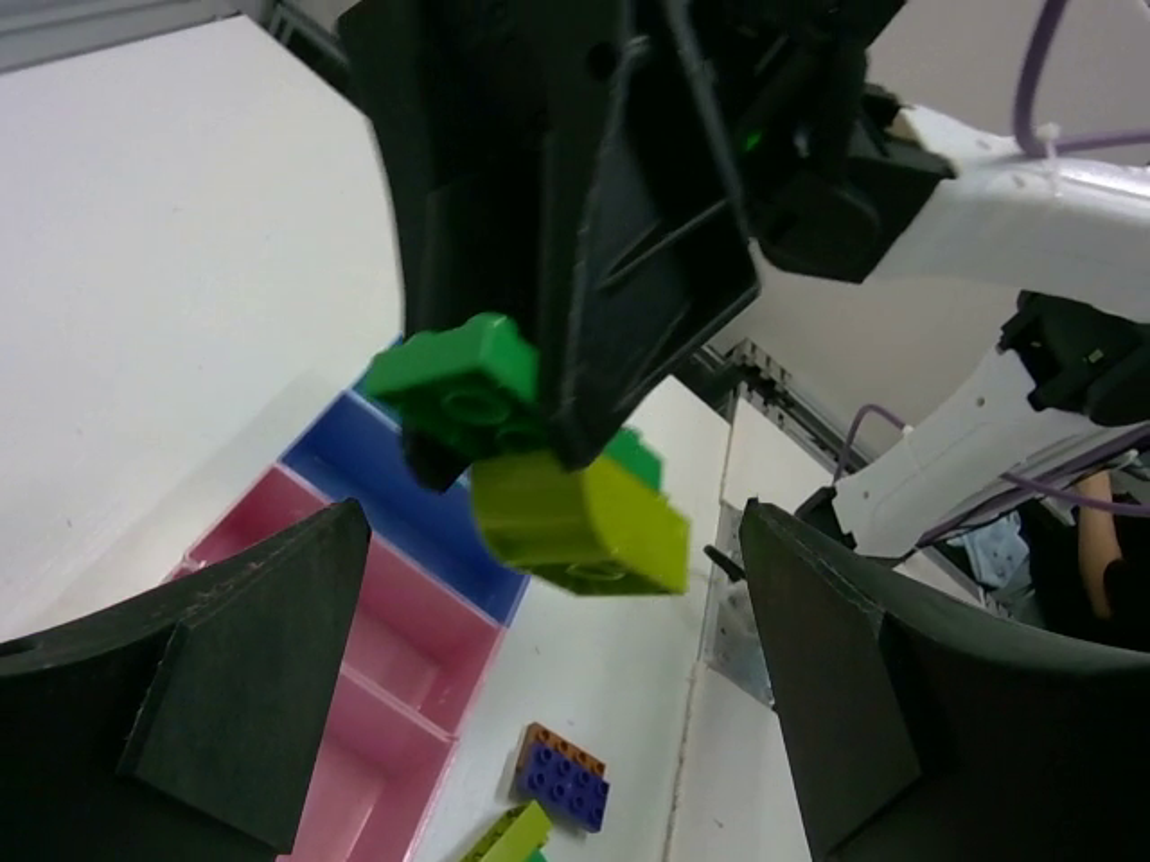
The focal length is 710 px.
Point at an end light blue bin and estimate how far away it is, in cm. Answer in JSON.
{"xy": [349, 453], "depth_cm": 47.6}
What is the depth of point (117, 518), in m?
0.393
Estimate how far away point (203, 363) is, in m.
0.477
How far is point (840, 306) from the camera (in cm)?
94.9
